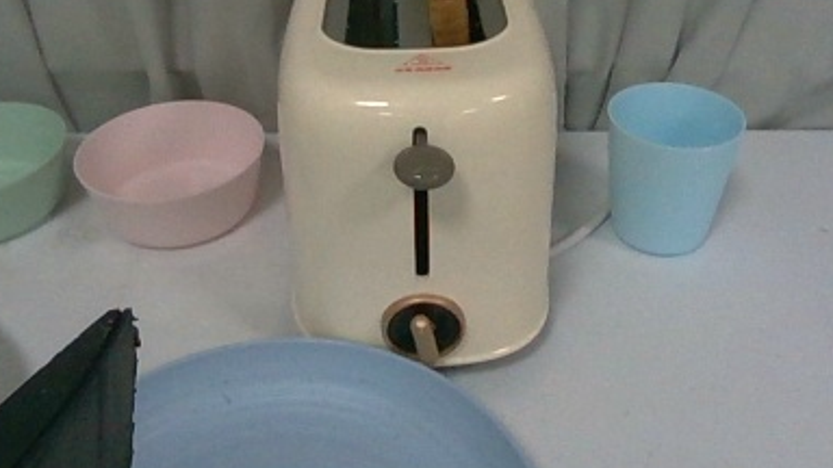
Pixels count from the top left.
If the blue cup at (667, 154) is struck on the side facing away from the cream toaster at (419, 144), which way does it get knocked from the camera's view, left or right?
left
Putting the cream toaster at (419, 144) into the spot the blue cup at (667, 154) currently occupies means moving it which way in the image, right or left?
right
